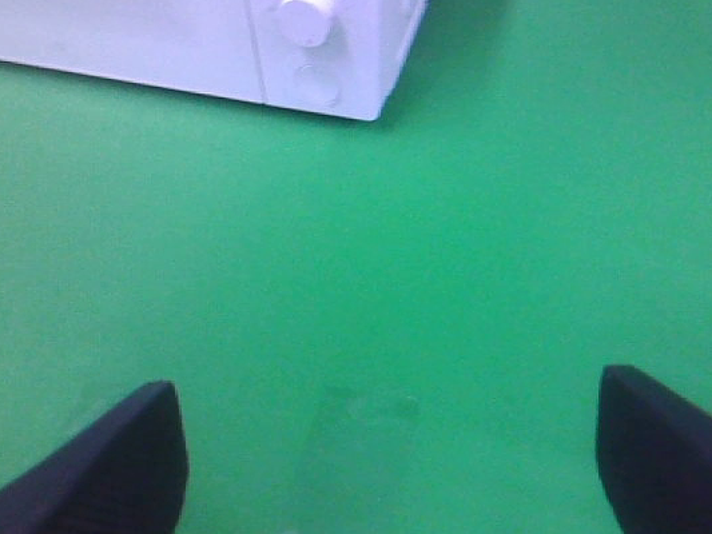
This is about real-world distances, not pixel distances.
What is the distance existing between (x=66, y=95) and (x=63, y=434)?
0.298 metres

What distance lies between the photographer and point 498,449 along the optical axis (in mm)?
380

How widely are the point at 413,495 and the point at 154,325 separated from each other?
19.6 cm

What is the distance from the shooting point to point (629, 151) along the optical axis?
1.623ft

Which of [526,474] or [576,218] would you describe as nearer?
[526,474]

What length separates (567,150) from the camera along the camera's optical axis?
498mm

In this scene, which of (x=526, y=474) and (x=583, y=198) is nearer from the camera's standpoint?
(x=526, y=474)

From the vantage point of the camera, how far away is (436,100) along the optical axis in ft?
1.755

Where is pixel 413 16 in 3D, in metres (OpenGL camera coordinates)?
(0.047, 0.205, -0.540)

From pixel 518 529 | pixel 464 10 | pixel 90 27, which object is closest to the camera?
pixel 518 529

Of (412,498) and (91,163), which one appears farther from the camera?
(91,163)

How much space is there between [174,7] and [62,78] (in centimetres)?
15.9

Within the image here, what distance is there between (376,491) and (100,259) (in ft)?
0.807

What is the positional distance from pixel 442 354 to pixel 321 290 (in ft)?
0.300

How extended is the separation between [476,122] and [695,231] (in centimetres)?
17.8

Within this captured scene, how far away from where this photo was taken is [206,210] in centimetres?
48.7

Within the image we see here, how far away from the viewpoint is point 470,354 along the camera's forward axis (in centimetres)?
41.3

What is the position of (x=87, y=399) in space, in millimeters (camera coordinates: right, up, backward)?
(-161, -80, -412)

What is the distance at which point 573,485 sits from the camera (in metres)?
0.367

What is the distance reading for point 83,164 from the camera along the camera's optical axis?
518 millimetres

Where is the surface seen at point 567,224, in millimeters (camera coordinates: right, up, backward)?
(147, 29, -461)

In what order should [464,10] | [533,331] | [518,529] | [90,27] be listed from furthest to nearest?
1. [464,10]
2. [90,27]
3. [533,331]
4. [518,529]

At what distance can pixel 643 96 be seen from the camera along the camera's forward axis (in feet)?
1.722
